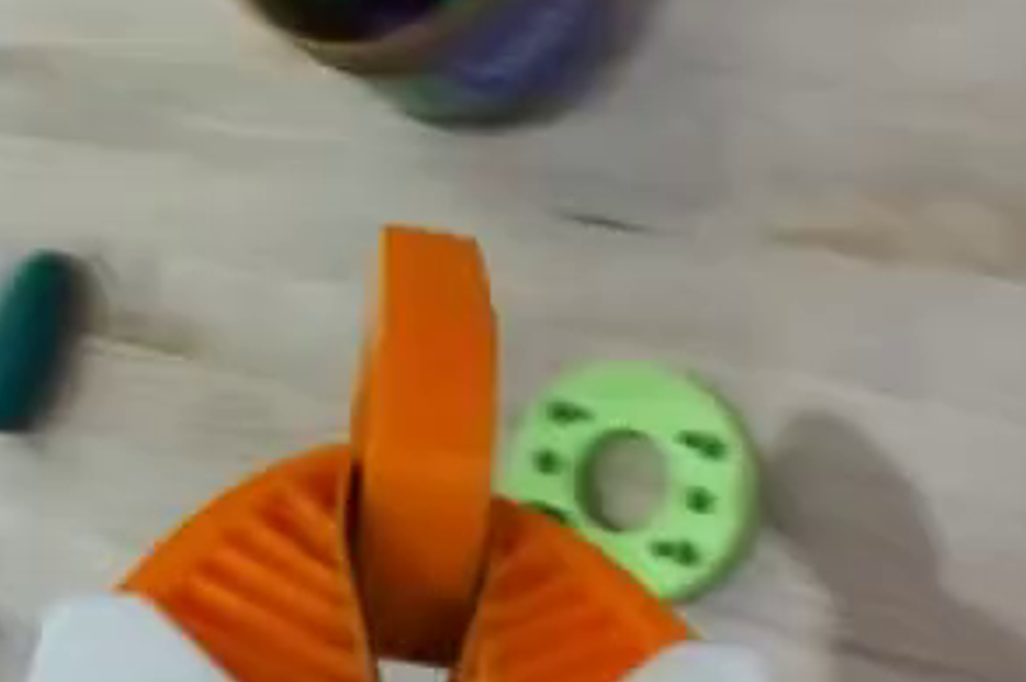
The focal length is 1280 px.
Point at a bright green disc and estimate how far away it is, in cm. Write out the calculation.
Location: (625, 396)
Edges: (541, 399), (751, 537)
Apparent size = √((751 - 541)² + (537 - 399)²) = 251 px
Real size ≈ 9.1 cm
Depth = focal length · real size / apparent size = 1280 · 9.1 / 251 = 46.4 cm
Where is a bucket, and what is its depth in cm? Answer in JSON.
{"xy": [484, 61], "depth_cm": 46.5}
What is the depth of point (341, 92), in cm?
56.8
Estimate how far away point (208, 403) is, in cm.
57.3
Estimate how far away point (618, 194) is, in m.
0.502
